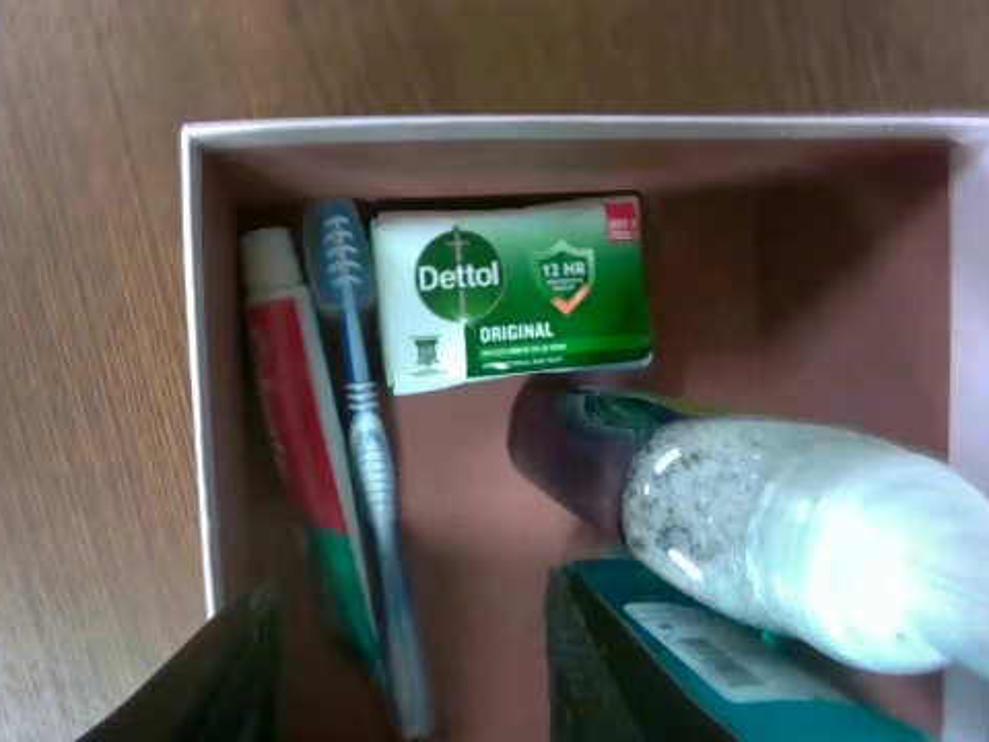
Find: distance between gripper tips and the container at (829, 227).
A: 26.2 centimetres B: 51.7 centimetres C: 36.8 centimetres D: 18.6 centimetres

D: 18.6 centimetres

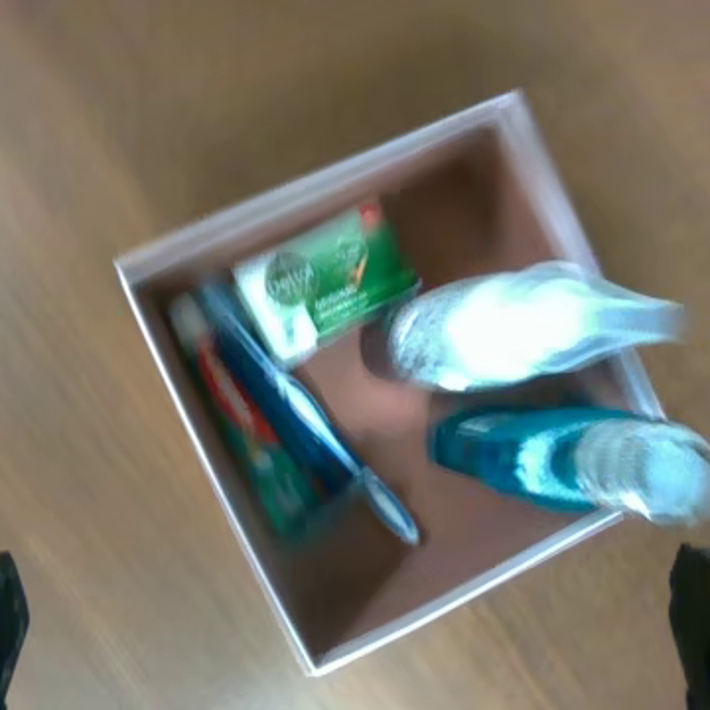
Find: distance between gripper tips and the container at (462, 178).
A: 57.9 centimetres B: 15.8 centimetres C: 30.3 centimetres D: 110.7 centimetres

C: 30.3 centimetres

